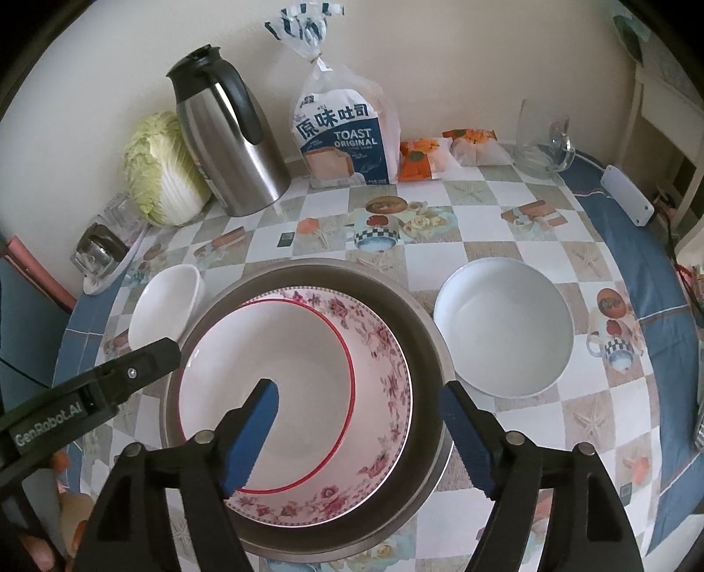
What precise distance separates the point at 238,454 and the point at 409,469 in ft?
0.349

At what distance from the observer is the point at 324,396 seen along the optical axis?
199 millimetres

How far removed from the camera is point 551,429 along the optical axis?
0.559 feet

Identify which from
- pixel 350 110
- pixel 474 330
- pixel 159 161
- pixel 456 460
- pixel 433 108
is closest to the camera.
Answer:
pixel 456 460

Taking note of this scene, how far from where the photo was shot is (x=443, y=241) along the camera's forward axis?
0.933ft

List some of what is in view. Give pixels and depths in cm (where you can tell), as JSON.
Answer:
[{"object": "pink floral bowl", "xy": [379, 365], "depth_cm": 19.1}, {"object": "white power strip", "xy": [627, 194]}, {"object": "large steel basin", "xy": [423, 374], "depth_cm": 16.5}, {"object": "squarish white bowl", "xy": [163, 308], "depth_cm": 27.7}, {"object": "red-rimmed white bowl", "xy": [273, 374]}, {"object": "glass mug", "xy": [544, 141]}]

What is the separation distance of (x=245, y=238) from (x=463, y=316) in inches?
11.80

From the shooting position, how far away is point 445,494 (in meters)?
0.166

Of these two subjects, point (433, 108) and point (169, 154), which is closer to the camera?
point (169, 154)

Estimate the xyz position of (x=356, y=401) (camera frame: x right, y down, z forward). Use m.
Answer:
(0.000, 0.068, 0.193)

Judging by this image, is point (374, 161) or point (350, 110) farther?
point (374, 161)

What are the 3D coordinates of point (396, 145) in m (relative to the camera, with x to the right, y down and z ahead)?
(0.053, -0.219, 0.309)

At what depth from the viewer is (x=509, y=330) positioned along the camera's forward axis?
20.1 centimetres

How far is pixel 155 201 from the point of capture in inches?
12.78

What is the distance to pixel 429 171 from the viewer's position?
324 millimetres

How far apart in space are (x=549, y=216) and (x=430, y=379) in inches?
11.55

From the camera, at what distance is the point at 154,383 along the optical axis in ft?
0.856

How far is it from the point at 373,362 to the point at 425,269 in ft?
0.410
